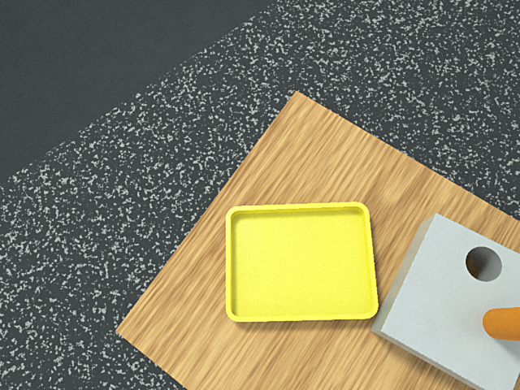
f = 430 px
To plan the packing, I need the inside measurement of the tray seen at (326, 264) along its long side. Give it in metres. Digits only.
0.114
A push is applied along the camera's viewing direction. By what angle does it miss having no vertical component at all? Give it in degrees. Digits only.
73
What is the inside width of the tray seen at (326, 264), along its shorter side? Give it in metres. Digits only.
0.088
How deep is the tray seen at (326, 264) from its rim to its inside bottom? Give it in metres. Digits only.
0.012
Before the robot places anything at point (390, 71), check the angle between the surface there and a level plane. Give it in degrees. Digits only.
0
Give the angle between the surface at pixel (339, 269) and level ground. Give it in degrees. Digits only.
0
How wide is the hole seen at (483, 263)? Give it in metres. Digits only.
0.027
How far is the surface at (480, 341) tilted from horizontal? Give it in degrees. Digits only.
0
